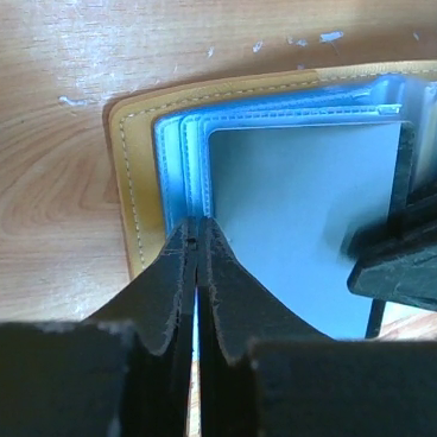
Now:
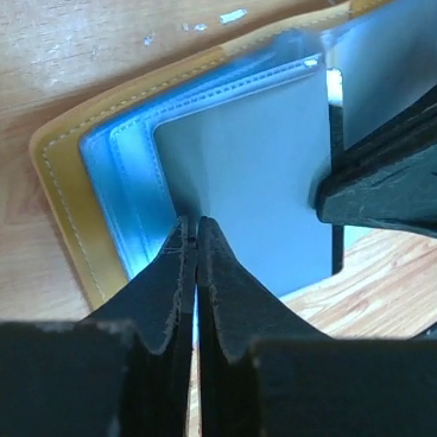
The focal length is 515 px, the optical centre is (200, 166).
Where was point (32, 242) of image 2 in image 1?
[121, 222]
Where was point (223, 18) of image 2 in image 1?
[322, 37]
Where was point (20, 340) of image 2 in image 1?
on the gripper
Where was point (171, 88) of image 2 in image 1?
[270, 95]
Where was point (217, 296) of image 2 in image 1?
on the gripper
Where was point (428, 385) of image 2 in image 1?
on the gripper
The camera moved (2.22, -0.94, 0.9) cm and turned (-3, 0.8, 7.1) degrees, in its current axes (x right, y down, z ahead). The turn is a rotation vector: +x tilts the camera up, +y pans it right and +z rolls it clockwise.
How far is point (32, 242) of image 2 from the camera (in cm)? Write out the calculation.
Same point in image 1: (121, 222)
Lens distortion: small
With the camera's turn undone = (121, 222) rotated by (3, -0.8, -7.1) degrees = (120, 205)
Disparity in x = 120 − 32 = 88 px
Pixels from centre = 120 − 200 = -80 px
Depth = (focal length × move right − pixels from centre × move ahead) / disparity = (515 × 2.22 − (-80) × 0.9) / 88 = (1143.3 − (-72)) / 88 = 1215.3 / 88 = 13.8 cm
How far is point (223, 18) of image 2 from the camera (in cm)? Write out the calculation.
Same point in image 1: (322, 37)
Lens distortion: small
With the camera's turn undone = (322, 37) rotated by (3, -0.8, -7.1) degrees = (298, -5)
Disparity in x = 298 − 223 = 75 px
Pixels from centre = 298 − 200 = 98 px
Depth = (focal length × move right − pixels from centre × move ahead) / disparity = (515 × 2.22 − 98 × 0.9) / 75 = (1143.3 − 88.2) / 75 = 1055.1 / 75 = 14.1 cm
